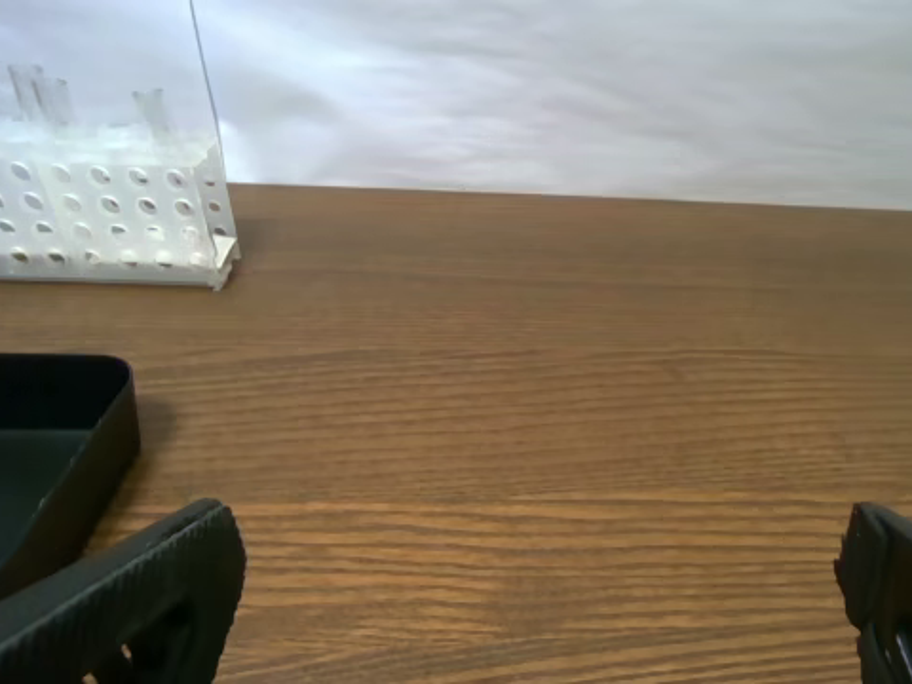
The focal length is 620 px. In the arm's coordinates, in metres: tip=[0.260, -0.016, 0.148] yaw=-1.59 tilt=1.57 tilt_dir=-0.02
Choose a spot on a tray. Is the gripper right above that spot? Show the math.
Tray: pixel (10, 456)
Going straight down, the gripper lands: below the image
Gap right in the image ≈ -0.250 m
Gap up in the image ≈ 0.130 m
Image right, in the arm's axes = (cos(yaw), sin(yaw)) = (cos(-1.59), sin(-1.59)) = (-0.019, -1.000)
Image up, in the arm's axes = (-sin(yaw), cos(yaw)) = (1.000, -0.019)
Move = gap right · image right + gap up · image up = -0.250 · (-0.019, -1.000) + 0.130 · (1.000, -0.019) = (0.135, 0.248) m
New position = tip + move = (0.260, -0.016) + (0.135, 0.248) = (0.395, 0.232) m
Distance to move = √(0.135² + 0.248²) = 0.282 m
Lined up (within 0.02 m)? 0.282 ≥ 0.02, so no
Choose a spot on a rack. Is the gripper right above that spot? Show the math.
Rack: pixel (82, 215)
Going straight down, the gripper lands: below the image
Gap right in the image ≈ -0.309 m
Gap up in the image ≈ 0.289 m
Image right, in the arm's axes = (cos(yaw), sin(yaw)) = (cos(-1.59), sin(-1.59)) = (-0.019, -1.000)
Image up, in the arm's axes = (-sin(yaw), cos(yaw)) = (1.000, -0.019)
Move = gap right · image right + gap up · image up = -0.309 · (-0.019, -1.000) + 0.289 · (1.000, -0.019) = (0.295, 0.304) m
New position = tip + move = (0.260, -0.016) + (0.295, 0.304) = (0.555, 0.288) m
Distance to move = √(0.295² + 0.304²) = 0.424 m
Lined up (within 0.02 m)? 0.424 ≥ 0.02, so no
